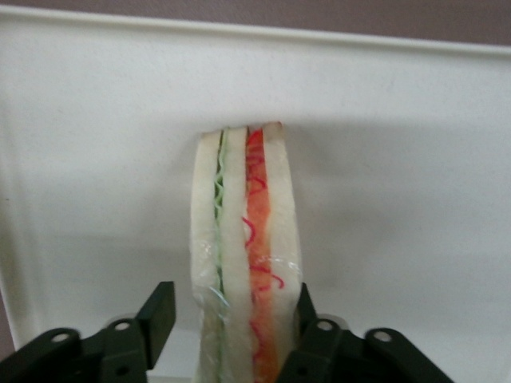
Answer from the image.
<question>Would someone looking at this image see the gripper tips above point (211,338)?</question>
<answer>yes</answer>
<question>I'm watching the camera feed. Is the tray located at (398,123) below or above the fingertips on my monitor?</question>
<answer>above</answer>
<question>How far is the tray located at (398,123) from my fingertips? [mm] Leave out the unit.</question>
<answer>132</answer>
